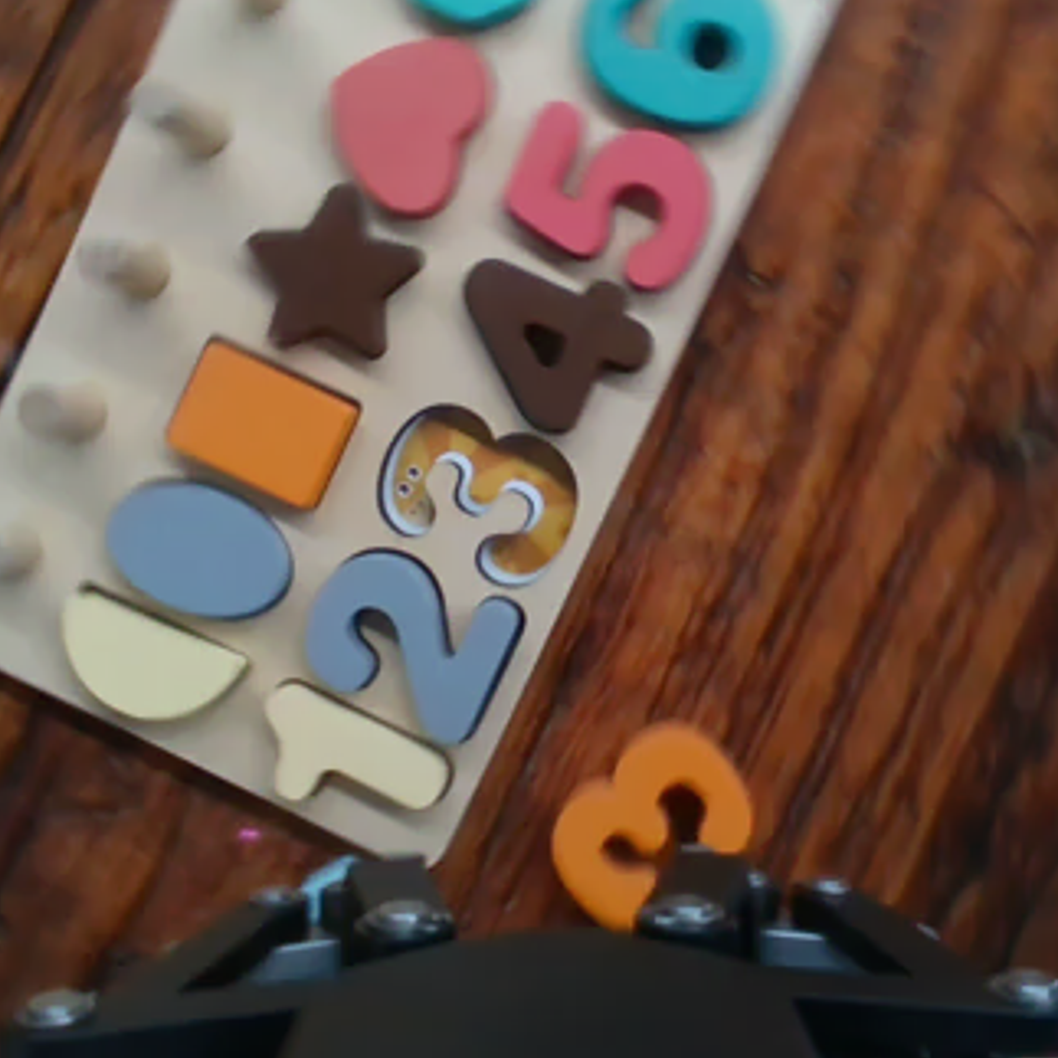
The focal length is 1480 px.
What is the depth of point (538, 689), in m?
0.360
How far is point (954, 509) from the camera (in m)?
0.354
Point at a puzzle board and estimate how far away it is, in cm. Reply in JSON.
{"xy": [247, 67], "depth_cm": 35.4}
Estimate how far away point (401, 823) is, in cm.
35.3
